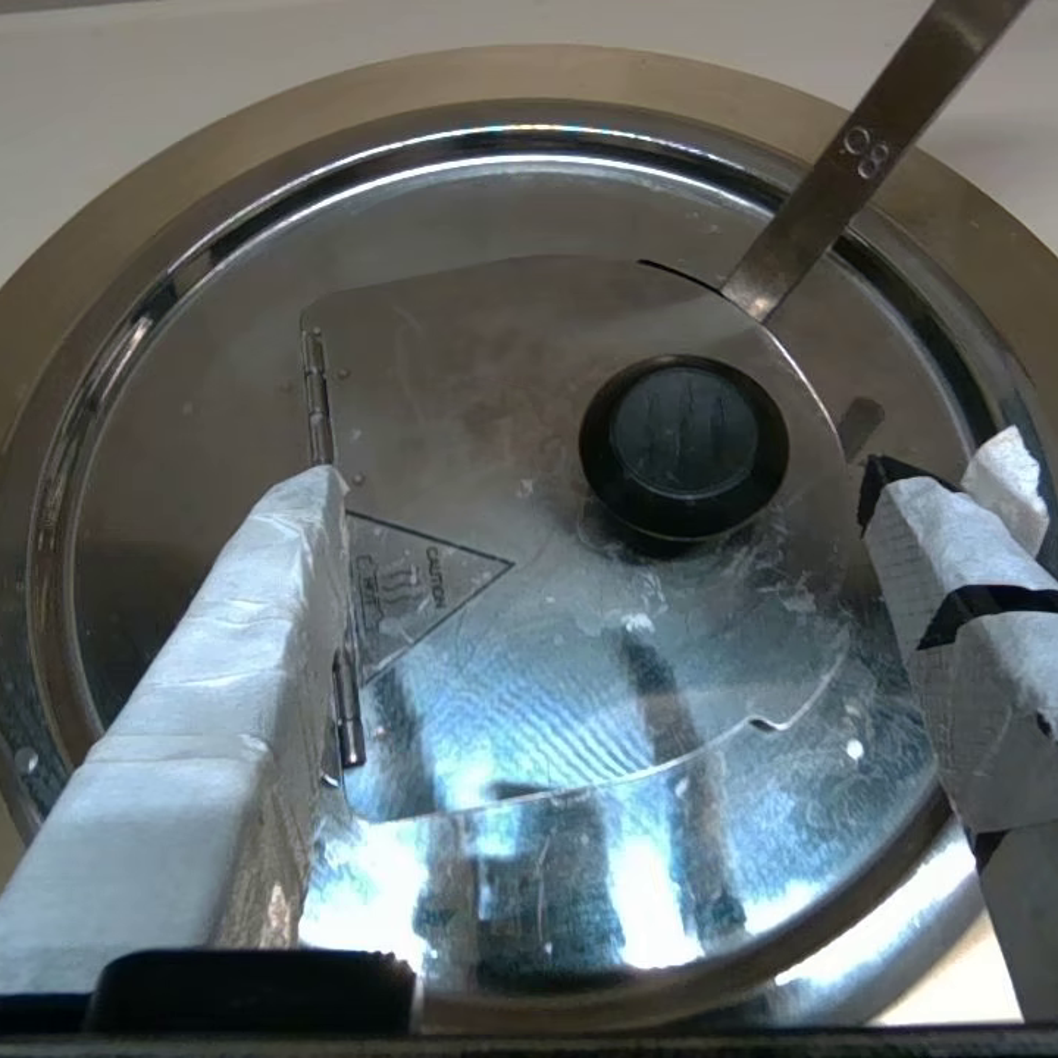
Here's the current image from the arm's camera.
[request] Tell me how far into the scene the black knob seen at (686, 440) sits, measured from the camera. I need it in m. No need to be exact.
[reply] about 0.19m
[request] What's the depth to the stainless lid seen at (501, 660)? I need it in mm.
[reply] about 197mm
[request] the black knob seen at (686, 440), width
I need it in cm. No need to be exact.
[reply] about 4cm
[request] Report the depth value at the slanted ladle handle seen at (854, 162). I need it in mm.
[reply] about 199mm
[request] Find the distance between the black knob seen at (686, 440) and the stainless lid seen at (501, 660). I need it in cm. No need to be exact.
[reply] about 6cm
